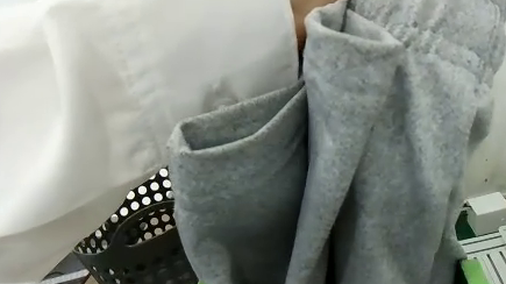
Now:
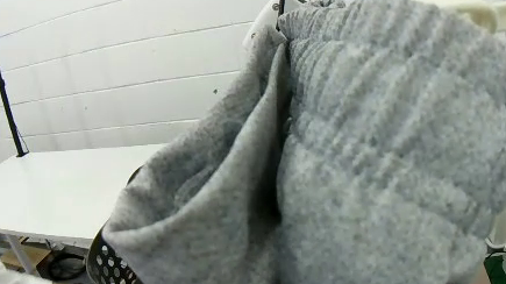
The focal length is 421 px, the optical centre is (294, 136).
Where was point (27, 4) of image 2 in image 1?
out of view
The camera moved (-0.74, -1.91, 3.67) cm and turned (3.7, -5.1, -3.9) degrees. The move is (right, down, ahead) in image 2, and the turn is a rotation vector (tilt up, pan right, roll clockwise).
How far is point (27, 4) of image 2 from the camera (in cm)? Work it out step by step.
Same point in image 1: out of view, so can't triangulate
Estimated depth: about 169.0 cm
